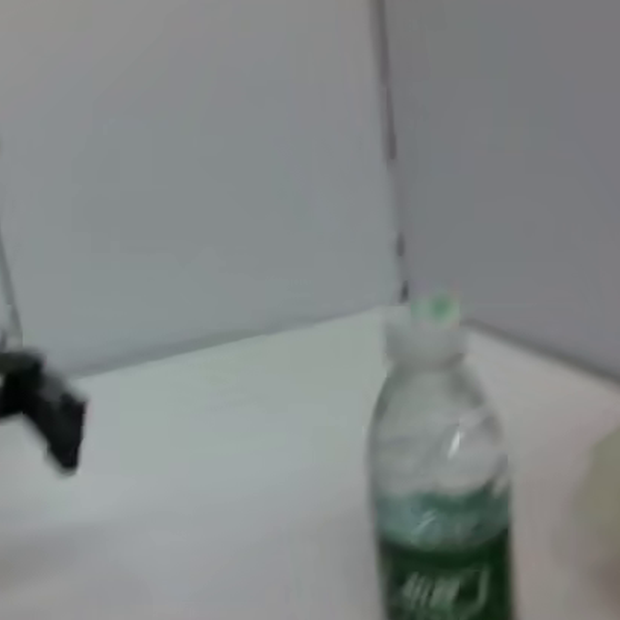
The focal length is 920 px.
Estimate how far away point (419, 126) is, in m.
0.884
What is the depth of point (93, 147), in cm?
85.8
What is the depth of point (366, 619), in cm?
47.3
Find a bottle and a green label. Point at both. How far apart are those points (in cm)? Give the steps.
Bottle: pixel (438, 460), depth: about 38.0 cm
Green label: pixel (446, 596), depth: about 39.1 cm
Gap across the image: about 5.9 cm
Depth gap = 39.1 - 38.0 = 1.1 cm
Total distance = sqrt(gap across the image^2 + depth gap^2) = sqrt(5.9^2 + 1.1^2) = 6.0 cm
